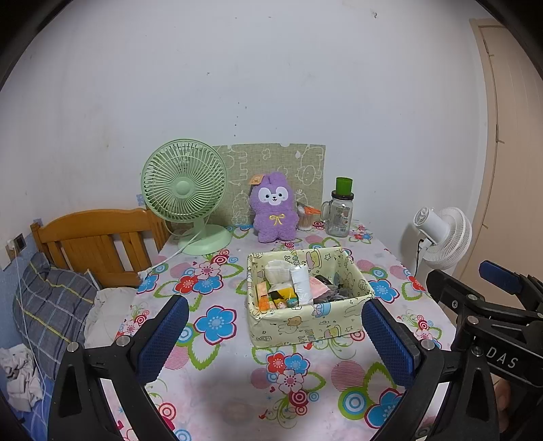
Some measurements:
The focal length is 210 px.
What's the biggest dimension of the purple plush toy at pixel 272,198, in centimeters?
close to 20.7 cm
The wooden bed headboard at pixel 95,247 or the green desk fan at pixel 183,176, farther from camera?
It would be the wooden bed headboard.
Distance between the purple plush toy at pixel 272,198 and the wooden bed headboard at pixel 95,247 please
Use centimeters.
Looks like 78.8 cm.
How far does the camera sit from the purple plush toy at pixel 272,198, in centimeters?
About 61.6 cm.
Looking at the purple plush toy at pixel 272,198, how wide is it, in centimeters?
It's about 12.3 cm across.
